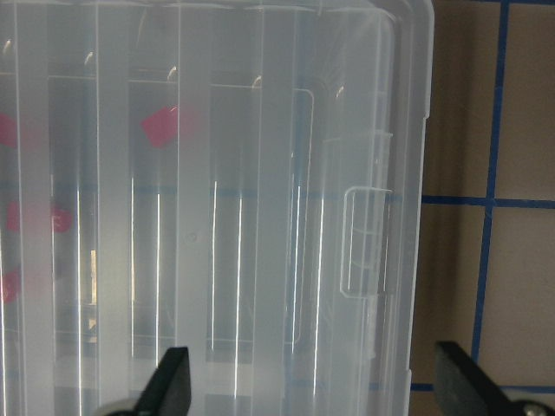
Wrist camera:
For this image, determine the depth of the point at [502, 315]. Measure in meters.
0.506m.

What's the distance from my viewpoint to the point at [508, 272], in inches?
19.7in.

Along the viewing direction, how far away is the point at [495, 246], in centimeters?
49.8cm.

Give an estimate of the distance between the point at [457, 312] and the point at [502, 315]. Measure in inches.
2.3in.

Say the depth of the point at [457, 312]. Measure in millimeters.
505mm.

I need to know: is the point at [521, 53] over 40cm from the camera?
Yes.

